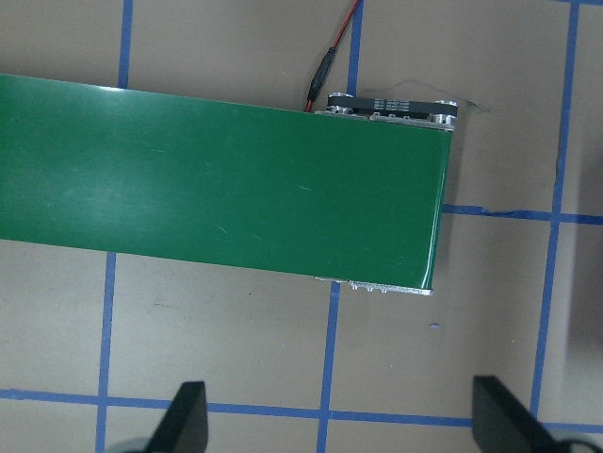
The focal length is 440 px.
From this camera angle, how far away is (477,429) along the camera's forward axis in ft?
0.467

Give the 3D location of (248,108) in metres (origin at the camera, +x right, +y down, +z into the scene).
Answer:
(-0.054, -0.106, 0.400)

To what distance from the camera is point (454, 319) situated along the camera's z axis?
48.6cm

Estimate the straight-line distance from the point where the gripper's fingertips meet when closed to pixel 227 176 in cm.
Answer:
27.8

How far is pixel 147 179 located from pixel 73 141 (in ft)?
0.248

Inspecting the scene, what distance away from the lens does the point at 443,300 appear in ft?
1.589

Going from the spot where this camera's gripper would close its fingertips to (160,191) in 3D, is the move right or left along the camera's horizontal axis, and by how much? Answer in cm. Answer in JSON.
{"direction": "left", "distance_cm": 14.6}

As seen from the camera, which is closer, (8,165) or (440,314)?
(8,165)

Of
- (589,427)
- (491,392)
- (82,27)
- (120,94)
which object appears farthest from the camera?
(589,427)

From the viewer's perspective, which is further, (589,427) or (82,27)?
(589,427)

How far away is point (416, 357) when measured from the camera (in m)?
0.487

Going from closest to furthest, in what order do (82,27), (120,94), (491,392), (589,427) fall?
(491,392)
(120,94)
(82,27)
(589,427)

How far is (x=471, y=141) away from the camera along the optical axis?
47.5cm

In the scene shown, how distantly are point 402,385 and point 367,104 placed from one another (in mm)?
308

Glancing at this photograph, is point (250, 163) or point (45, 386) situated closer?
point (250, 163)

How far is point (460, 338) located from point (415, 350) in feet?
0.169

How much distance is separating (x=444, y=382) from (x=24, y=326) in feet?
1.529

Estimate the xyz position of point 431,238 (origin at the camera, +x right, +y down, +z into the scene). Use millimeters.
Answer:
(117, 14, 412)

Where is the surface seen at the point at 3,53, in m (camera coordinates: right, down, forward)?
(-0.320, -0.179, 0.454)

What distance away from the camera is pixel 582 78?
47.5 centimetres

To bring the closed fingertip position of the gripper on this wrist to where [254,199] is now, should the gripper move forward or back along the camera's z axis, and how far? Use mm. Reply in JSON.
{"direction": "forward", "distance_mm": 246}

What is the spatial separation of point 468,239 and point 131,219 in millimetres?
351

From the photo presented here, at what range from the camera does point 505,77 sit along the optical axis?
0.473 metres

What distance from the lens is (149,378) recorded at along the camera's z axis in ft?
1.570

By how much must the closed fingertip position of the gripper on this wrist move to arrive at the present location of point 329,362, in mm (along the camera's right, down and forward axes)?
(14, 95, 324)

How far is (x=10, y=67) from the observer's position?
455 mm
